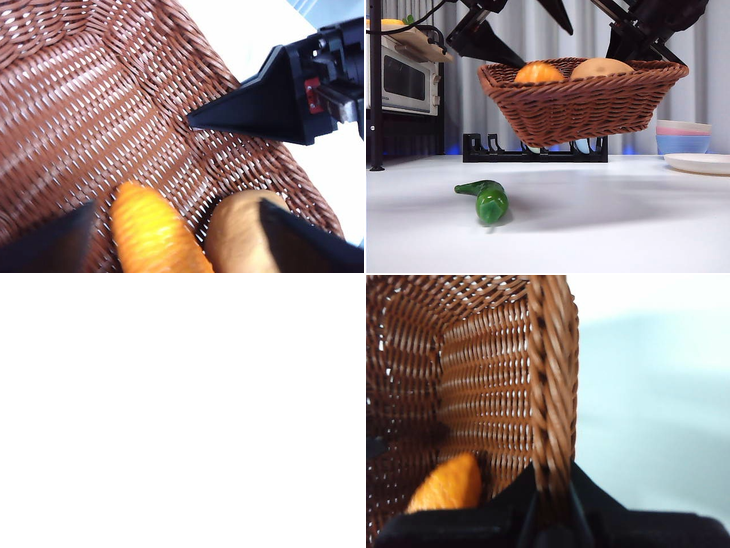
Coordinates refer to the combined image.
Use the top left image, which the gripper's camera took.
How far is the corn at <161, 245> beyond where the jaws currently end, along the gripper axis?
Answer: 2.8 cm
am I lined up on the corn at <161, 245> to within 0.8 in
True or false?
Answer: False
